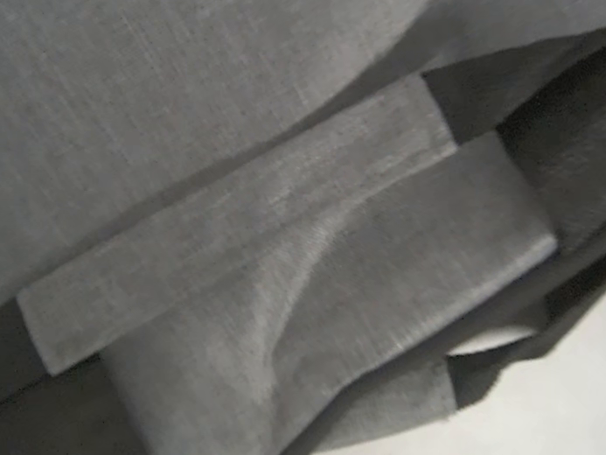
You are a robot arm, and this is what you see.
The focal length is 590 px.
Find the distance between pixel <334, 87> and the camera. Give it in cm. 12 centimeters
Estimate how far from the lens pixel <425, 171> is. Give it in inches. 5 inches
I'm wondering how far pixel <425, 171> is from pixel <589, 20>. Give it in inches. 2 inches
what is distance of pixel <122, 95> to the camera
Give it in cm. 12 centimeters
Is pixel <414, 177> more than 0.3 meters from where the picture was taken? no
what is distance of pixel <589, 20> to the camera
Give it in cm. 12 centimeters
